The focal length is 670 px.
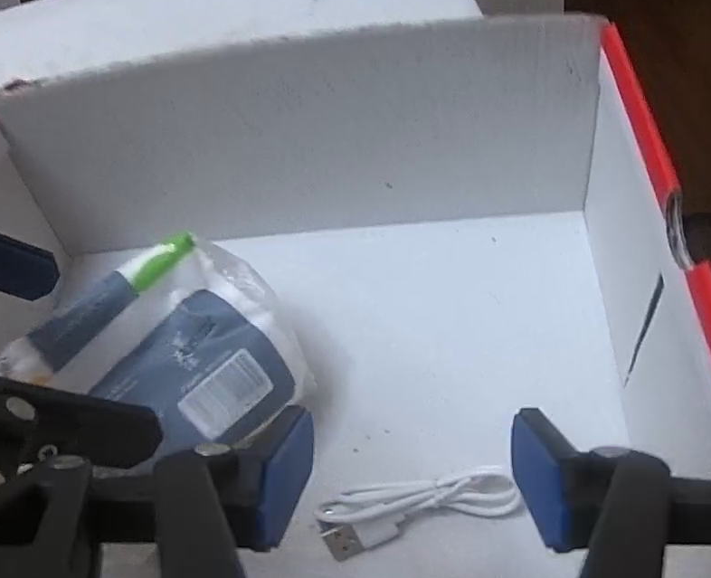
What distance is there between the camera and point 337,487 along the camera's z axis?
0.252 metres

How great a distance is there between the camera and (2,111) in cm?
27.1

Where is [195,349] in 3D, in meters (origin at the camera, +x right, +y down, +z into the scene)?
(-0.059, 0.022, 0.243)

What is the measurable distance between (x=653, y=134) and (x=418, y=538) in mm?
163

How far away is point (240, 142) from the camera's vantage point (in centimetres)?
29.1

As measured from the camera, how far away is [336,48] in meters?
0.254

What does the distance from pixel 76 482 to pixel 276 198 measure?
242 mm

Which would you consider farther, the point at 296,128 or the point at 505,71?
the point at 296,128

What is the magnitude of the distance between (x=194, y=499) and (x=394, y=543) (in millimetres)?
169

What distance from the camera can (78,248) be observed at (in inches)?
13.38

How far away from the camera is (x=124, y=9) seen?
1.736ft

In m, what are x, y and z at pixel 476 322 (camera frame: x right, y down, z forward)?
(0.052, 0.015, 0.288)

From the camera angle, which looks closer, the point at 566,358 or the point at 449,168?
the point at 566,358

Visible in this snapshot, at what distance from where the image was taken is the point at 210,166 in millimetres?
301

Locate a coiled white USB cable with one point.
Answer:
(421, 503)

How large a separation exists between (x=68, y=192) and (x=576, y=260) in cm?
24.8

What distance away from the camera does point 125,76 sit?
0.262 meters

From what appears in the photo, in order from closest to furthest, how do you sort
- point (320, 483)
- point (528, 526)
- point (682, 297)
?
point (682, 297), point (528, 526), point (320, 483)
